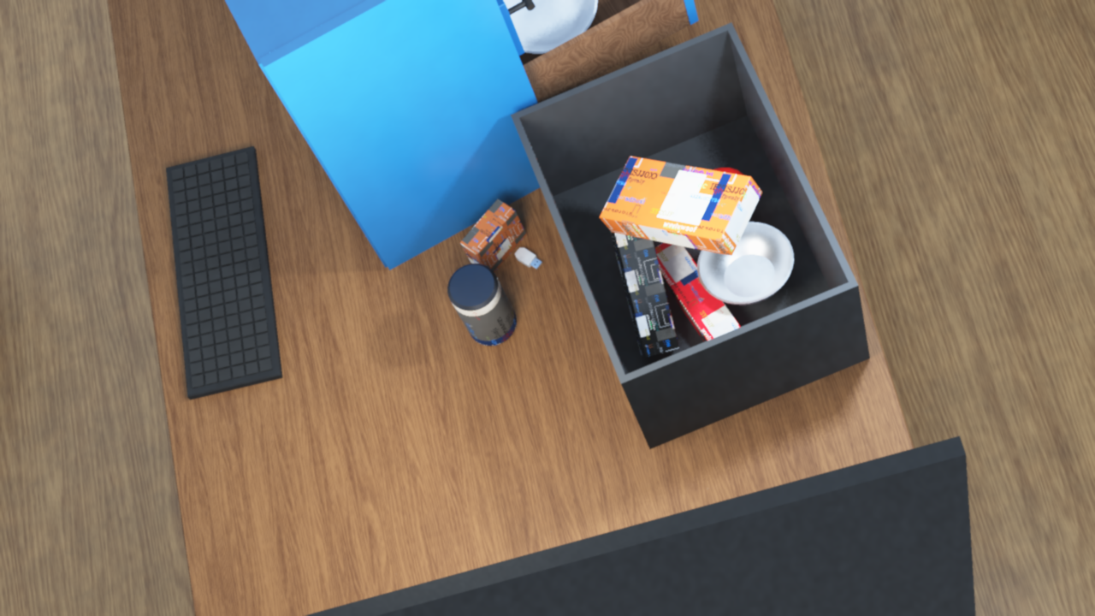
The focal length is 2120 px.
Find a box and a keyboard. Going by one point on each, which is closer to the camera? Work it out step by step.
Box: at (681, 204), depth ≈ 258.1 cm
Keyboard: at (222, 274), depth ≈ 288.6 cm
Depths: 258.1 < 288.6
Closer: box
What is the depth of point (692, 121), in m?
2.806
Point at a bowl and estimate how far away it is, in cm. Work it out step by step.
Pixel: (748, 267)
Edges: (706, 290), (789, 242)
Size in the image = √((789 − 706)² + (290 − 242)²) = 96 px
Physical size ≈ 12.2 cm
Distance from the camera = focal length × physical size / size in the image = 2120 × 12.2 / 96 = 269.4 cm
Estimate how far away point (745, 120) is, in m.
2.839
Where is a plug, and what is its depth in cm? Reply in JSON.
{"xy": [528, 258], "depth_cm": 281.1}
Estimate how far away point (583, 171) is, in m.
2.821
